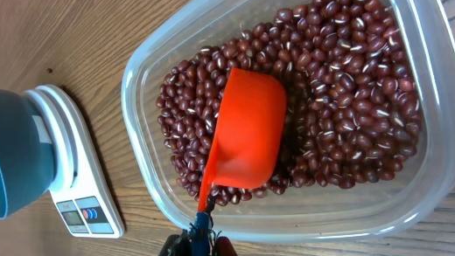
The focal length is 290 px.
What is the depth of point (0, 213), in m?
0.36
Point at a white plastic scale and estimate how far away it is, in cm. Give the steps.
Location: (80, 193)
Opposite edges: (40, 85), (97, 237)
Span in the image = sqrt((97 - 40)^2 + (237 - 85)^2) = 162 px
Physical span ≈ 21.5 cm
Distance = focal length * physical span / span in the image = 290 * 21.5 / 162 = 38.5 cm
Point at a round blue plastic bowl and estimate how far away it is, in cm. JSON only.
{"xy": [6, 155], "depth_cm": 29.5}
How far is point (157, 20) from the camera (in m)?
0.24
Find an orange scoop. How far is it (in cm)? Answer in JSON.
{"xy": [248, 134], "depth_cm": 13.1}
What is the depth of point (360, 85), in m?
0.13
